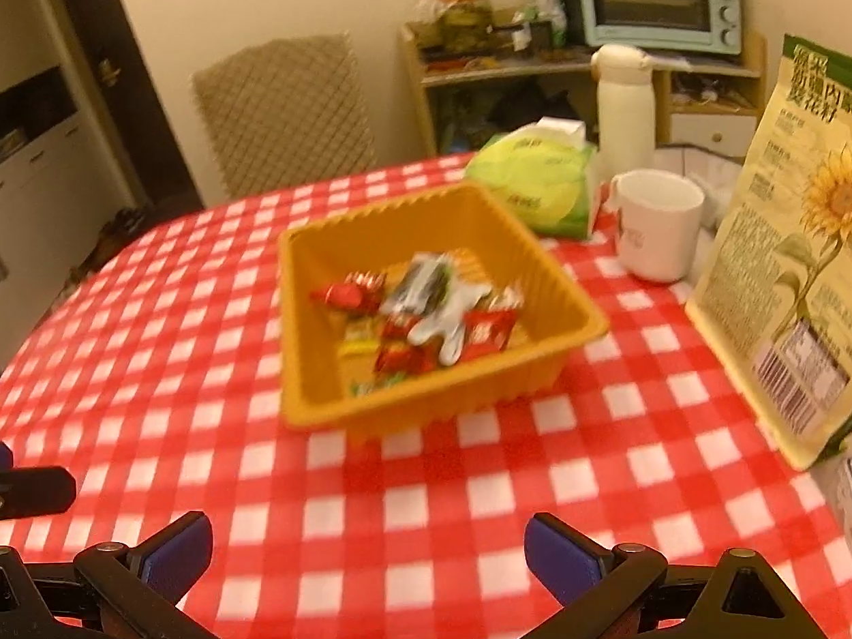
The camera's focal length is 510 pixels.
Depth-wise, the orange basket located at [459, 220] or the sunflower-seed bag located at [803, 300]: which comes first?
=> The sunflower-seed bag.
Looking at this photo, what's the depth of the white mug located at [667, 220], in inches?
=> 14.2 in.
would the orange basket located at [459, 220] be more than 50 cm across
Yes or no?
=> No.
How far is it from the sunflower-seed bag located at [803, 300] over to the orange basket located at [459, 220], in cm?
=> 34.6 cm.
